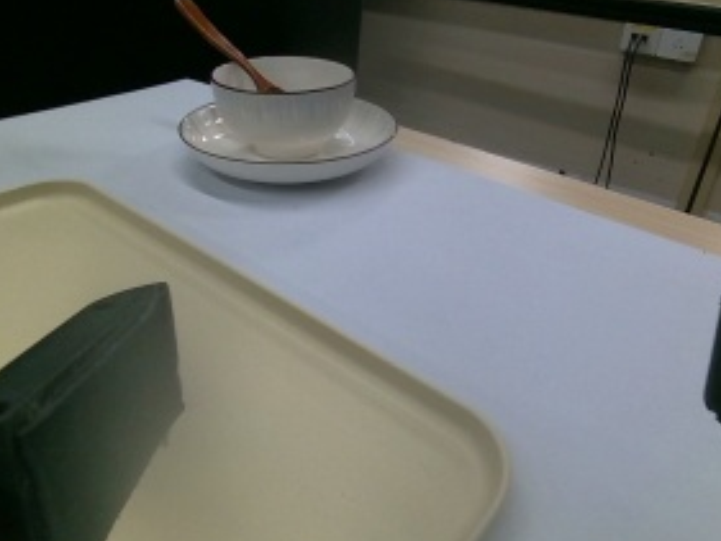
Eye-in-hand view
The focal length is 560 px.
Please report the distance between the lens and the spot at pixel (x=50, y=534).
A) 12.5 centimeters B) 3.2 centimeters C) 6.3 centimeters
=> C
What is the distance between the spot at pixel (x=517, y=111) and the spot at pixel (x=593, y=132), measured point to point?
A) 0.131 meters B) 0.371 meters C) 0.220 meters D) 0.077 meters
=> C
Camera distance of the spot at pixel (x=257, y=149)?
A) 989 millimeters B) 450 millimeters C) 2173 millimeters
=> B
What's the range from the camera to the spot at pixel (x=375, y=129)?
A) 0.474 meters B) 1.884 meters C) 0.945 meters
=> A
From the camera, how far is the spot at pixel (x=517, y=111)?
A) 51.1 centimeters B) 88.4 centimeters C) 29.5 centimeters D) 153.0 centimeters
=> D
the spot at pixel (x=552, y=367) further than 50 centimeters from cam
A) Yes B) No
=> B
